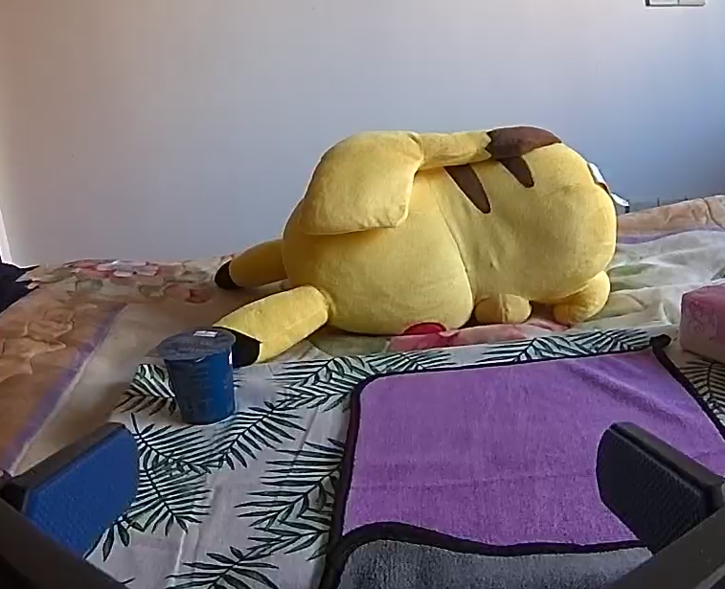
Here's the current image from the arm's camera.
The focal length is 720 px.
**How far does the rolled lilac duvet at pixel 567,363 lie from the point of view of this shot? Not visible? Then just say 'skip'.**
skip

**Where in the image do you see the towel, and how far from the camera (in m)? Not visible? Then just say 'skip'.**
518,452, 0.5 meters

